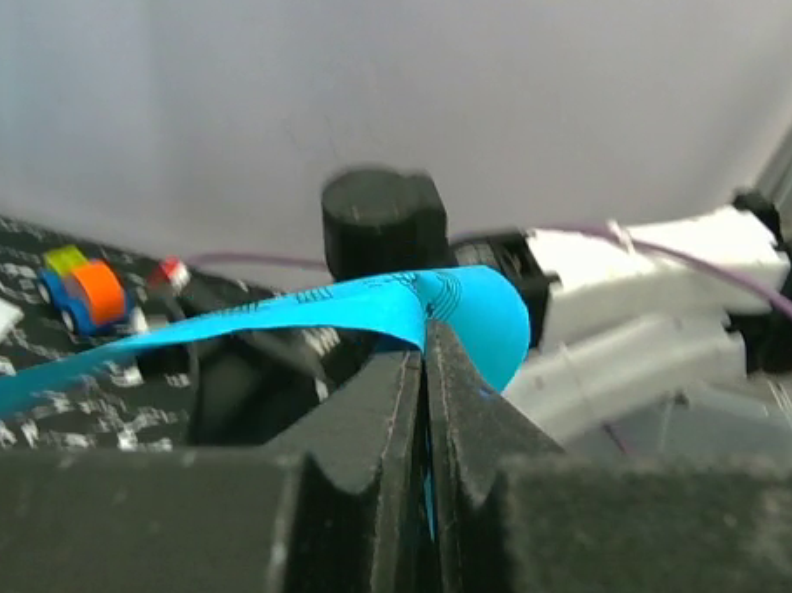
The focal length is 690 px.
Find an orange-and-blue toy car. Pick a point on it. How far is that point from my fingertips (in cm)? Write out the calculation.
Where the fingertips would meet: at (423, 333), depth: about 14.9 cm
Orange-and-blue toy car: at (82, 286), depth: about 65.8 cm
Forward = object depth - fingertip depth = 65.8 - 14.9 = 50.9 cm
Right of the fingertips: about -33.6 cm
Down from the fingertips: about 1.8 cm
Distance = sqrt(forward^2 + right^2 + down^2) = sqrt(50.9^2 + (-33.6)^2 + 1.8^2) = 61.0 cm
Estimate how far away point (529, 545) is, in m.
0.031
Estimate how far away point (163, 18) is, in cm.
66.4
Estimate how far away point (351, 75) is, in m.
0.685
